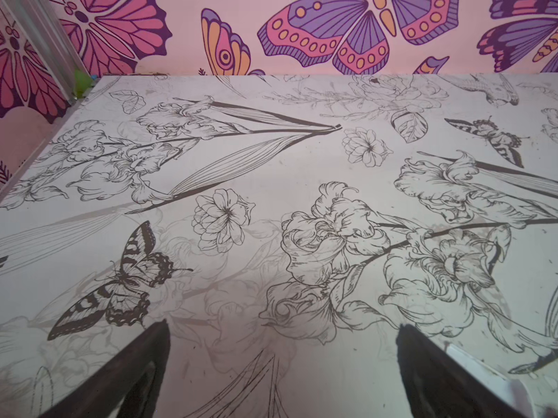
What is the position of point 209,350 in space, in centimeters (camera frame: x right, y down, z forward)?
(-4.4, 8.4, 15.1)

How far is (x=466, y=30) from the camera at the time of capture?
0.37 meters

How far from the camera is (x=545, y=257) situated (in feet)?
0.63

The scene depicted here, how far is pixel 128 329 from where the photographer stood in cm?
15.8

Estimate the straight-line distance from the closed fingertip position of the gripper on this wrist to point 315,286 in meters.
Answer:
0.09

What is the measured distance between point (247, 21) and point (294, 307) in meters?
0.38

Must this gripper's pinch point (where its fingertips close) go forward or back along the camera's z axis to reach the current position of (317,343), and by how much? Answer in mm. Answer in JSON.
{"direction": "forward", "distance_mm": 59}

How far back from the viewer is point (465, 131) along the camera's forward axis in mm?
289

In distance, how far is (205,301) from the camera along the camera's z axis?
0.17 metres

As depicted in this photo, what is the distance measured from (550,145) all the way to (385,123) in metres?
0.19

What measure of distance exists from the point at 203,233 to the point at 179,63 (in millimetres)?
316

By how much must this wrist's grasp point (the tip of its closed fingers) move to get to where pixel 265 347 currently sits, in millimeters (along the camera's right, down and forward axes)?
(-9, 34, 57)

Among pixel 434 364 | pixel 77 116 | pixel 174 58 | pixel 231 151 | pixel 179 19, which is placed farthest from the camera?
pixel 174 58

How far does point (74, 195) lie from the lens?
0.727ft

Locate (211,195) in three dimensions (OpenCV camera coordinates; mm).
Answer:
(-64, -12, 224)

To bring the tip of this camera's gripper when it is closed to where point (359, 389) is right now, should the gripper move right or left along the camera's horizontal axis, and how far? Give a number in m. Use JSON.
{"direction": "right", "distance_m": 0.047}

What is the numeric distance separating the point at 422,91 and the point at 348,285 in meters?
0.32

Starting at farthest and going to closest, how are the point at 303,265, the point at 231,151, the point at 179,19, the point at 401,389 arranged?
1. the point at 179,19
2. the point at 231,151
3. the point at 303,265
4. the point at 401,389

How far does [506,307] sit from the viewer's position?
0.552ft

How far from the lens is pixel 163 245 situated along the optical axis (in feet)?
0.63

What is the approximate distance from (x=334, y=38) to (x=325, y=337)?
397 millimetres

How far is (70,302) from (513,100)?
0.55 metres

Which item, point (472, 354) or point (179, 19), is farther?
point (179, 19)

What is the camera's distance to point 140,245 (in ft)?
0.63

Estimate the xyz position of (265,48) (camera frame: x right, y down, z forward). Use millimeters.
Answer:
(-22, -240, 371)

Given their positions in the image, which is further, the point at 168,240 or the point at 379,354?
the point at 168,240

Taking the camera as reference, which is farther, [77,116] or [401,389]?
[77,116]
